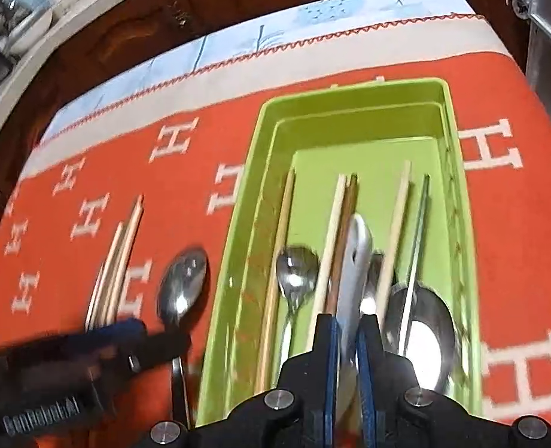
Question: Out of the spot at pixel 498,212 and the spot at pixel 207,406, which one is the farther away?
Answer: The spot at pixel 498,212.

Question: Would you say the spot at pixel 252,415 lies more than 0.05 m from where the camera is? Answer yes or no.
Answer: Yes.

Question: Depth reading at the spot at pixel 526,314?
Answer: 0.150 m.

Question: Find the distance between the spot at pixel 481,144 and the camera.
Answer: 0.211 m.

Question: What is the true 3D distance from the spot at pixel 526,314 to the spot at pixel 252,415?
Answer: 0.153 m.

Question: Please compute the straight-line distance between the spot at pixel 491,35 and the spot at pixel 498,212.
Answer: 0.203 m.

Question: depth from camera for the spot at pixel 507,69
Answer: 0.237 m.

